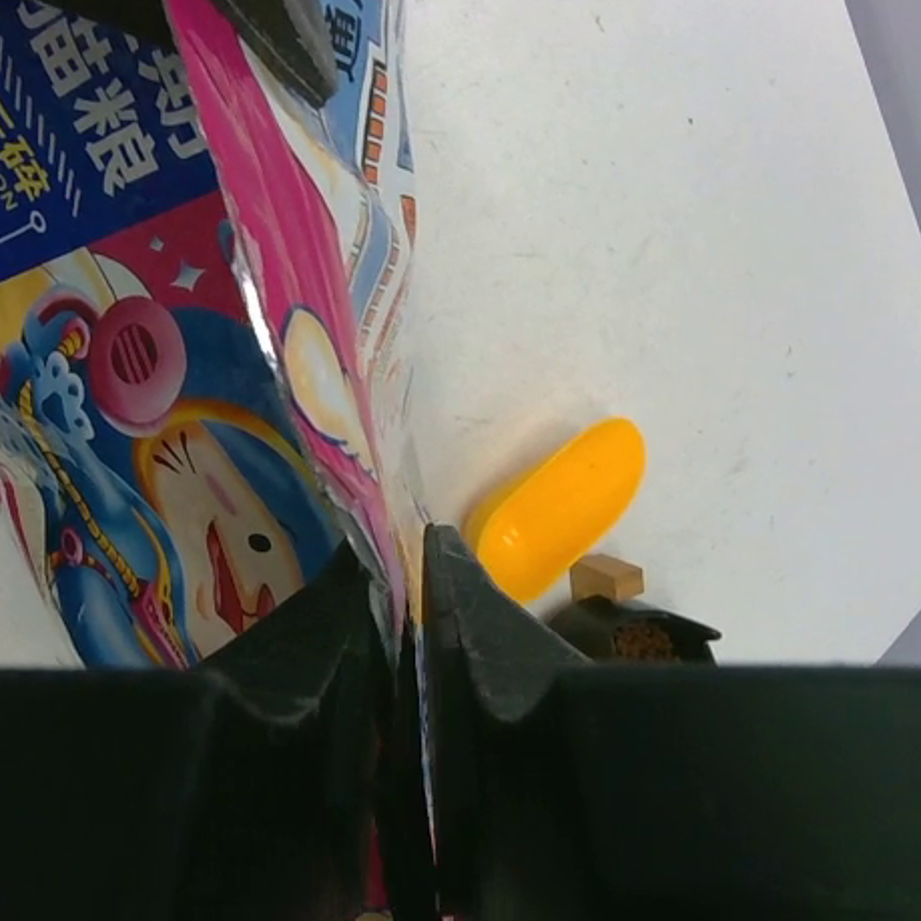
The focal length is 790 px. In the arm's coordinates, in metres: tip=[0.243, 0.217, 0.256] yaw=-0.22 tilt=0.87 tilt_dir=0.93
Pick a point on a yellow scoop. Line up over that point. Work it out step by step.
Yellow scoop: pixel (544, 518)
Spot straight below the gripper: (180, 431)
Offset right in the picture ~ 0.182 m
Offset up in the picture ~ -0.049 m
Picture right, in the arm's axes = (cos(yaw), sin(yaw)) = (cos(-0.22), sin(-0.22)) = (0.976, -0.218)
Picture up, in the arm's axes = (-sin(yaw), cos(yaw)) = (0.218, 0.976)
Move = offset right * picture right + offset up * picture up = 0.182 * (0.976, -0.218) + (-0.049) * (0.218, 0.976) = (0.167, -0.087) m
Target = tip + move = (0.243, 0.217) + (0.167, -0.087) = (0.410, 0.130) m
Length of the move = sqrt(0.167**2 + (-0.087)**2) = 0.188 m
Already lined up (within 0.02 m)? 0.188 >= 0.02, so no
